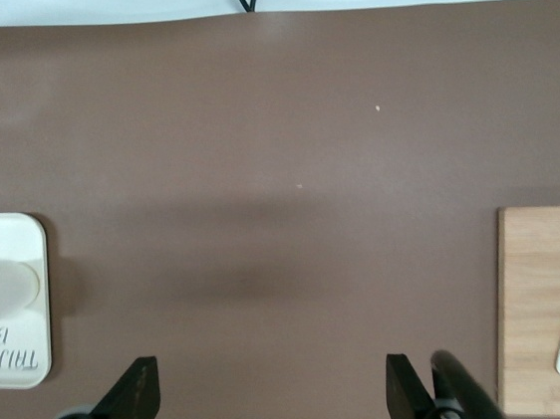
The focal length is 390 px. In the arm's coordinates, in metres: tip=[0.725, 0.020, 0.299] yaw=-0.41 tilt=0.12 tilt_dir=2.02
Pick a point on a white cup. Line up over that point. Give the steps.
White cup: pixel (8, 284)
Going straight down, the gripper lands at: (308, 261)
Offset right in the image: about -0.337 m
Offset up in the image: about -0.019 m
Image right, in the arm's axes = (cos(yaw), sin(yaw)) = (cos(-0.41), sin(-0.41)) = (0.917, -0.399)
Image up, in the arm's axes = (-sin(yaw), cos(yaw)) = (0.399, 0.917)
Move = offset right * image right + offset up * image up = -0.337 * (0.917, -0.399) + (-0.019) * (0.399, 0.917) = (-0.317, 0.117) m
New position = tip + move = (0.725, 0.020) + (-0.317, 0.117) = (0.408, 0.137) m
Distance to move = sqrt((-0.317)^2 + 0.117^2) = 0.338 m
Already lined up (within 0.02 m)? 0.338 >= 0.02, so no
